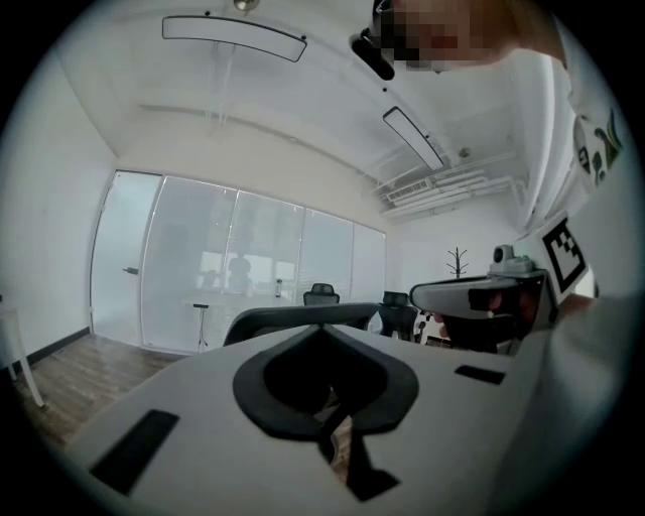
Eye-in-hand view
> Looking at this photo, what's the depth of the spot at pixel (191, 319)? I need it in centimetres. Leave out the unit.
152
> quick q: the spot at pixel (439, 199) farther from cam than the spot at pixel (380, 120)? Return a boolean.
True
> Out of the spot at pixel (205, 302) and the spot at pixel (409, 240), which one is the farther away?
spot at pixel (409, 240)
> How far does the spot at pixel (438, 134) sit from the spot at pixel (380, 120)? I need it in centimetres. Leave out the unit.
91
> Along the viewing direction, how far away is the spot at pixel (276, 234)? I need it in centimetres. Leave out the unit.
221
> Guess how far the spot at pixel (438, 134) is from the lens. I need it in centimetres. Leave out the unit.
154
